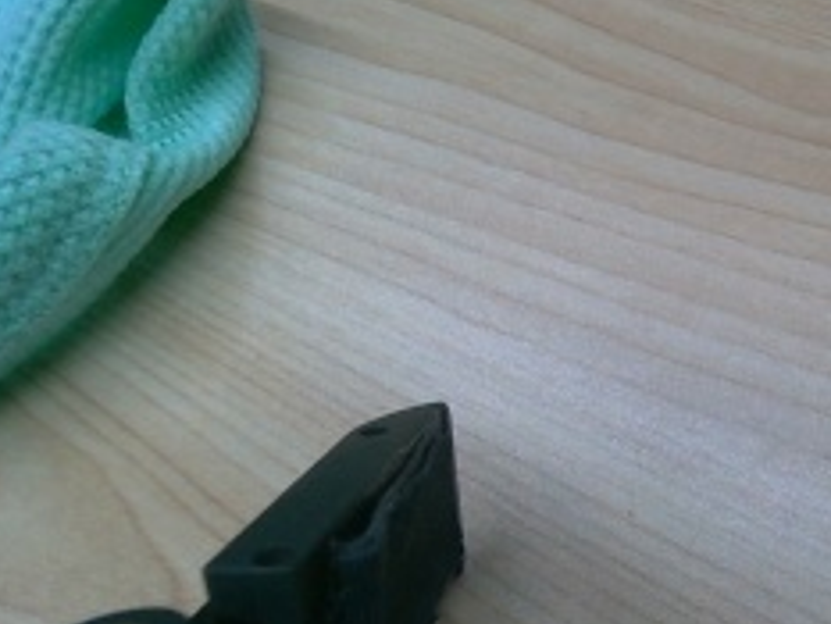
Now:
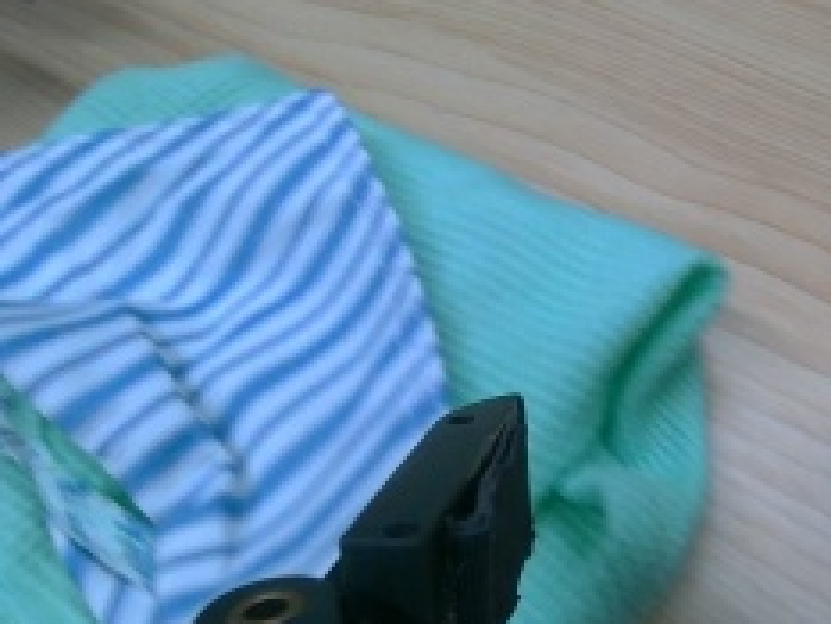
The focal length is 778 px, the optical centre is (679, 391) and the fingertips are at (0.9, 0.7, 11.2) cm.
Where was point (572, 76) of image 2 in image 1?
out of view
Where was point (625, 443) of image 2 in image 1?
[136, 127]
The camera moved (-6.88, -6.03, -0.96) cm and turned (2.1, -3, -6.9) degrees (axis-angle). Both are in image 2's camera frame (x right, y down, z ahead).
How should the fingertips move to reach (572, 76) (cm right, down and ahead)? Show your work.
Match in image 1: out of view, so can't triangulate
Depth by eye ≈ 22.0 cm
Right of the camera = (x − centre x) × depth ÷ focal length = (572 − 679) × 22.0 ÷ 778 = -3.0 cm
Down from the camera = (y − centre y) × depth ÷ focal length = (76 − 391) × 22.0 ÷ 778 = -8.9 cm
Offset = (right, down, depth) − fingertips = (-3.0, -8.9, 22.0) − (0.9, 0.7, 11.2) = (-3.9, -9.6, 10.8) cm
Between the fingers? no
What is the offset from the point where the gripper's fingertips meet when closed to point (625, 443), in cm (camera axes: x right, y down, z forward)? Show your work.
Match in image 1: (136, 127)
Lens distortion: small
Corrected for the turn = (136, 127) rotated by (-2.1, 3, 6.9) degrees = (233, 109)
Shift in x = 233 − 625 = -392 px
Pixels from centre = 233 − 679 = -446 px
Depth = (focal length × move right − pixels from centre × move ahead) ÷ shift = (778 × (-6.88) − (-446) × (-0.96)) ÷ (-392) = (-5352.64 − 428.16) ÷ (-392) = -5780.8 ÷ (-392) = 14.7 cm
Right of the camera = (x − centre x) × depth ÷ focal length = (625 − 679) × 14.7 ÷ 778 = -1.0 cm
Down from the camera = (y − centre y) × depth ÷ focal length = (443 − 391) × 14.7 ÷ 778 = 1.0 cm
Offset = (right, down, depth) − fingertips = (-1.0, 1.0, 14.7) − (0.9, 0.7, 11.2) = (-1.9, 0.3, 3.5) cm
Between the fingers? no
